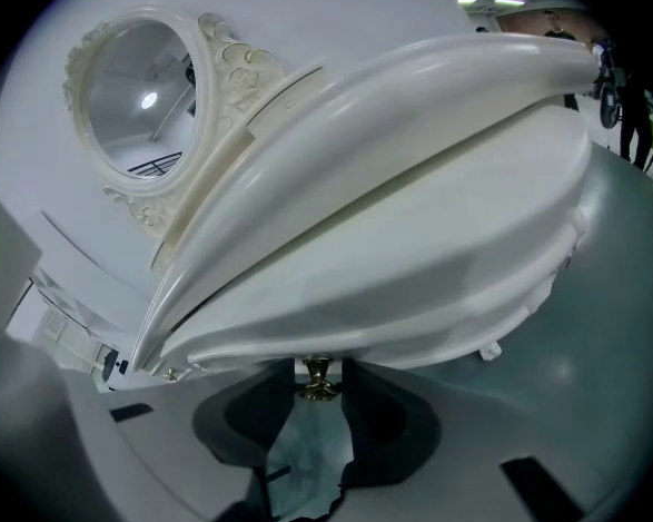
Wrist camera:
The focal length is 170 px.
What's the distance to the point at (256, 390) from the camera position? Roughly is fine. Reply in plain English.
The z-distance from the camera to the point at (256, 390) is 2 inches.
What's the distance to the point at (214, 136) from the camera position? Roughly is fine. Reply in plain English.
The z-distance from the camera to the point at (214, 136) is 13 inches.
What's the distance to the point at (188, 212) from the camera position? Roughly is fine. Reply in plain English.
The z-distance from the camera to the point at (188, 212) is 14 inches.
